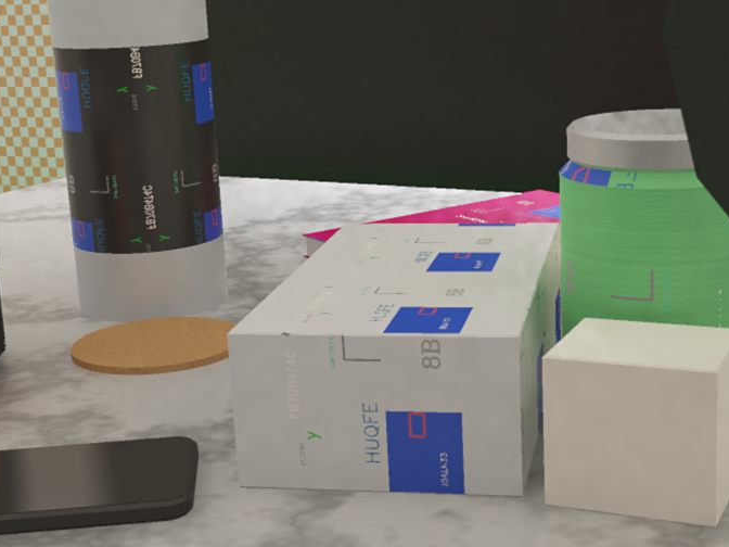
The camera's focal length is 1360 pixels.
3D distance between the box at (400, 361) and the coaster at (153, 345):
9.7 inches
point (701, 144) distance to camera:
8.2 inches
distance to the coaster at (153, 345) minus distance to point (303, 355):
8.0 inches
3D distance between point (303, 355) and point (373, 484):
2.3 inches
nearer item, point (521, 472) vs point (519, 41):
Point (521, 472)
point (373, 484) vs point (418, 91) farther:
Point (418, 91)
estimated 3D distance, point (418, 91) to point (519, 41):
4.3 inches
